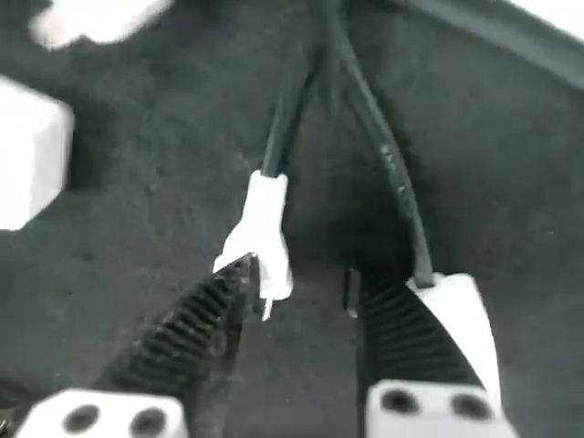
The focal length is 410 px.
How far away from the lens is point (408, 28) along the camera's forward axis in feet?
0.307

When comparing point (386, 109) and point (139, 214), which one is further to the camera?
point (139, 214)

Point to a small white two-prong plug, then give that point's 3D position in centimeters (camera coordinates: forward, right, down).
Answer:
(263,235), at (12.5, -0.7, 0.7)

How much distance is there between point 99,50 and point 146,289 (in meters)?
0.085

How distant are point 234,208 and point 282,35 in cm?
5.3

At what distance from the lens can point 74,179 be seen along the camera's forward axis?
127mm

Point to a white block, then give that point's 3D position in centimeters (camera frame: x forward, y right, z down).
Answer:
(27, 164), at (10.1, -6.3, -1.2)

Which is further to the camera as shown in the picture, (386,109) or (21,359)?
(21,359)

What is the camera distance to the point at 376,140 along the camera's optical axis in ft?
0.358

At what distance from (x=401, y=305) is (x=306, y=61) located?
65mm

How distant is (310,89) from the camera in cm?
10.4

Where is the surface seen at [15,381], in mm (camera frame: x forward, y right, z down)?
(201, -132, 82)

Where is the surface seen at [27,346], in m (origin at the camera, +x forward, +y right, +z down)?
(0.182, -0.114, 0.058)

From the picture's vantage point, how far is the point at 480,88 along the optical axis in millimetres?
99

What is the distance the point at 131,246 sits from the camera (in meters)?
0.141

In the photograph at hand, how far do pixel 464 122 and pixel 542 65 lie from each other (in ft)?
0.066

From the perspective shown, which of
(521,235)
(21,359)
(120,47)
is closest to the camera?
(120,47)

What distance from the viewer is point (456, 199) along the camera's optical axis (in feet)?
0.387

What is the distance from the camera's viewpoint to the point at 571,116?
3.98 inches
